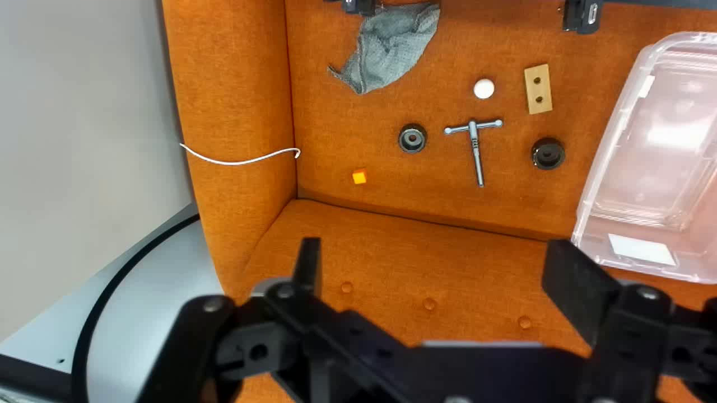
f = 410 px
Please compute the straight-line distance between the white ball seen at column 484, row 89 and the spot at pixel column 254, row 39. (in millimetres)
451 mm

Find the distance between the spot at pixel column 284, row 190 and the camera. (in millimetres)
1009 mm

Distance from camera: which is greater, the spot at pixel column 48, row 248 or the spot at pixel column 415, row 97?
The spot at pixel column 415, row 97

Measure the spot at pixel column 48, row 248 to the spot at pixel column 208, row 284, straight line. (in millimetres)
569 mm

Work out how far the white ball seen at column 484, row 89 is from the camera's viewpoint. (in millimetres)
786 mm

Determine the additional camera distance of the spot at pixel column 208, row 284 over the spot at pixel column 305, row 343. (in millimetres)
1123 mm

